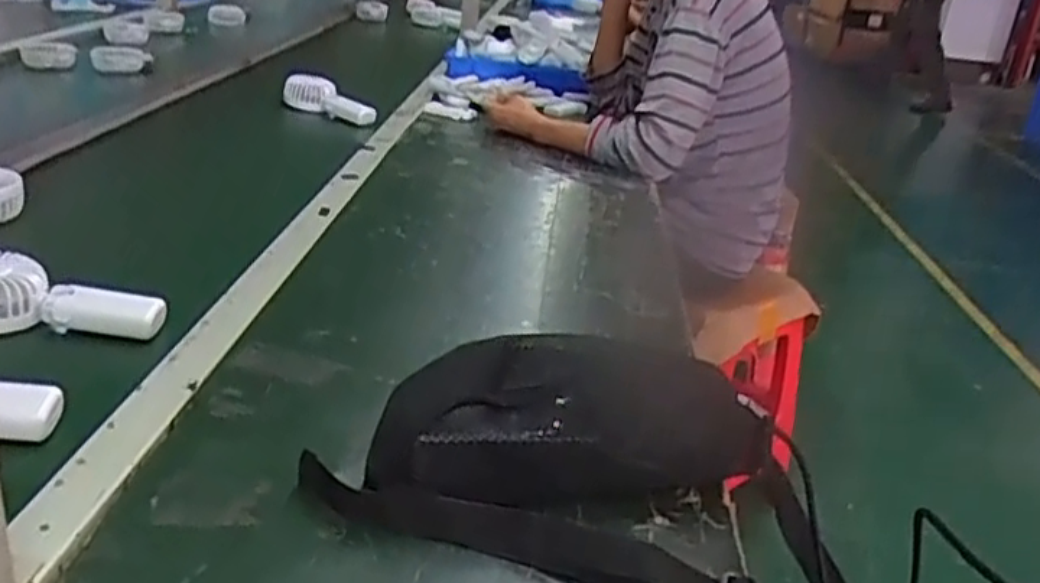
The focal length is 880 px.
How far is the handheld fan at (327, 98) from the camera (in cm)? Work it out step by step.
Edge pixels: (283, 86), (376, 112)
Actual span ≈ 16.7 cm
Span in pixels = sqrt((376 - 283)^2 + (112 - 86)^2) = 97 px
Distance from the camera = focal length * actual span / span in pixels = 880 * 16.7 / 97 = 151.5 cm
